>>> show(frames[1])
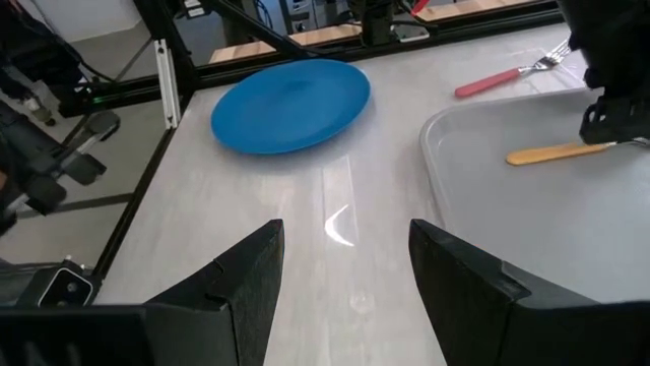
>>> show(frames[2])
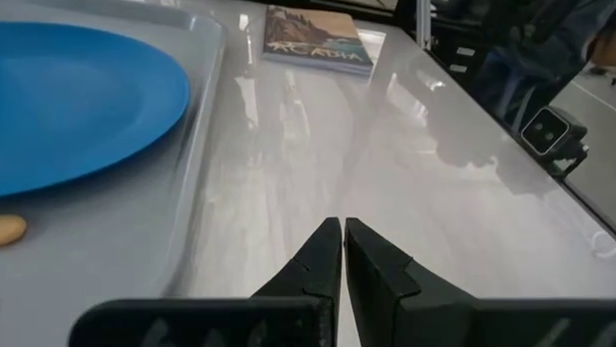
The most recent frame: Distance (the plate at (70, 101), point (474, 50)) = 86.0 cm
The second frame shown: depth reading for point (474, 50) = 81.4 cm
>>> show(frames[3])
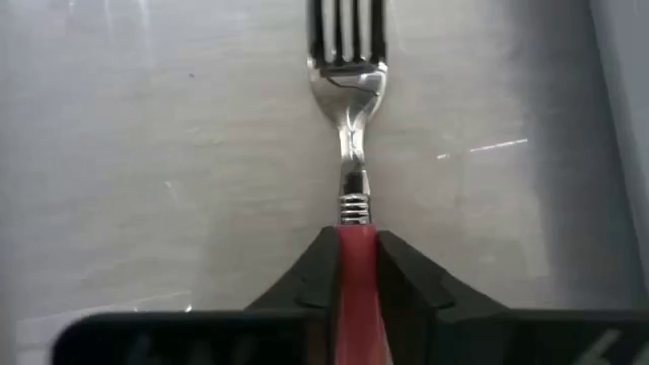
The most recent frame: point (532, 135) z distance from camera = 13.5 cm
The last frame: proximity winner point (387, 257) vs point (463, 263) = point (387, 257)
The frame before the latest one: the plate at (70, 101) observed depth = 29.3 cm
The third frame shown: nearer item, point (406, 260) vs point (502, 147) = point (406, 260)
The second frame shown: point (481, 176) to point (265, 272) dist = 26.6 cm
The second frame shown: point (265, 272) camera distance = 22.0 cm
